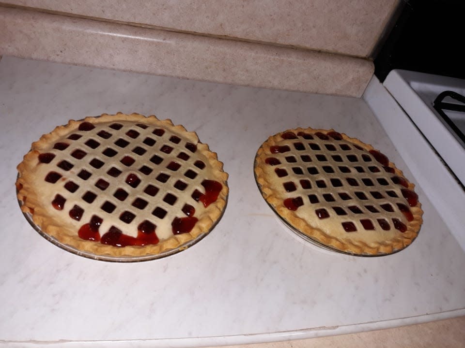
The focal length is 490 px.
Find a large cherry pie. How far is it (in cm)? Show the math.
Location: (122, 185)
Endpoints: (16, 181), (227, 190)
Size in pixels = sqrt((227 - 16)^2 + (190 - 181)^2) = 211 px
Actual size ≈ 24.5 cm
Distance = focal length * actual size / size in pixels = 490 * 24.5 / 211 = 56.9 cm
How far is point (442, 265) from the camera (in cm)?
60.5
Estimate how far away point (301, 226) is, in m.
0.574
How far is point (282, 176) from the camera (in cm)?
63.5
